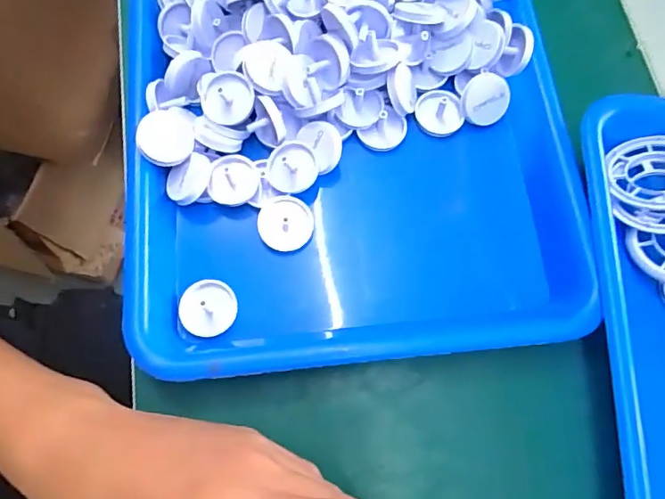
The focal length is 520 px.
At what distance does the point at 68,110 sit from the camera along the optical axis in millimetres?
625

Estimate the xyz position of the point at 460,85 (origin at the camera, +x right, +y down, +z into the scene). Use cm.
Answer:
(8.3, -10.6, 33.4)

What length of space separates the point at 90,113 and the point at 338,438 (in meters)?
0.56

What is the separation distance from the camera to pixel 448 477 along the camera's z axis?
0.27 m

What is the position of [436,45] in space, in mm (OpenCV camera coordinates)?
(66, -129, 327)

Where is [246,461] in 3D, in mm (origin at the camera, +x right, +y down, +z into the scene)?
(-36, 89, 217)

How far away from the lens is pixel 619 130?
0.32m

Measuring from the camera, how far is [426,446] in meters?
0.27

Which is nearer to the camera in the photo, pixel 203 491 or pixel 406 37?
pixel 203 491

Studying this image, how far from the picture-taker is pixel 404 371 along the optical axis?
28.5 cm

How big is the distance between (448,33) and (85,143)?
0.54 m

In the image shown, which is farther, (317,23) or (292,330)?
(317,23)

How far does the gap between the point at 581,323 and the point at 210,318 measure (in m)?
0.20

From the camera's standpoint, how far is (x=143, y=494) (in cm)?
20.2

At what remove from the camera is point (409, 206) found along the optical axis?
13.17 inches

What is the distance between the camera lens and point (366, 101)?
32.1 centimetres

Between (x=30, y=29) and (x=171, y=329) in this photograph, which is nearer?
(x=171, y=329)

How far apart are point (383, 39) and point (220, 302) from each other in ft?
0.61

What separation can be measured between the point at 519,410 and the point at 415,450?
0.06 metres

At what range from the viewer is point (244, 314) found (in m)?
0.29

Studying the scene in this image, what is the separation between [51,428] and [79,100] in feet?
1.69

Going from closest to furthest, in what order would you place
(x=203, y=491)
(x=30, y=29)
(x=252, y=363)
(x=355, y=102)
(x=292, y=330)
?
(x=203, y=491) → (x=252, y=363) → (x=292, y=330) → (x=355, y=102) → (x=30, y=29)

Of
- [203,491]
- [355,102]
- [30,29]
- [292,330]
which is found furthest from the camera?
[30,29]
